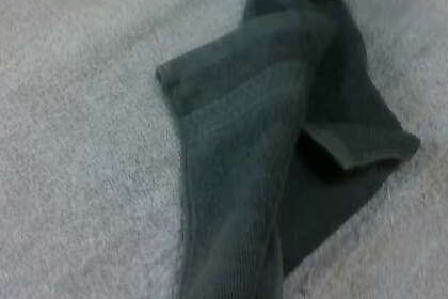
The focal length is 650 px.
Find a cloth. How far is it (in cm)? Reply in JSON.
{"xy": [286, 77], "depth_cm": 43.0}
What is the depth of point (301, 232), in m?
0.385
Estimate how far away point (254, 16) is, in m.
0.458
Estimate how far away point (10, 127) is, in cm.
39.3
